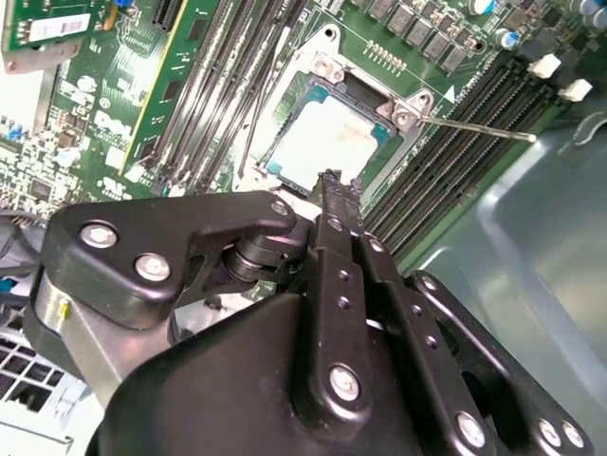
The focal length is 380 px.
How far is the cpu seen at (322, 142) from where the picture was taken? Answer in inches. Tell me briefly. From where the picture was taken, the cpu seen at (322, 142) is about 7.5 inches away.
Looking at this photo, what's the depth of point (452, 285)? Answer in inches. Tell me briefly. Point (452, 285) has a depth from the camera of 8.0 inches.
Can you tell how far point (446, 164) is from the camera? Answer in inches. Tell me briefly. From where the picture was taken, point (446, 164) is about 8.0 inches away.
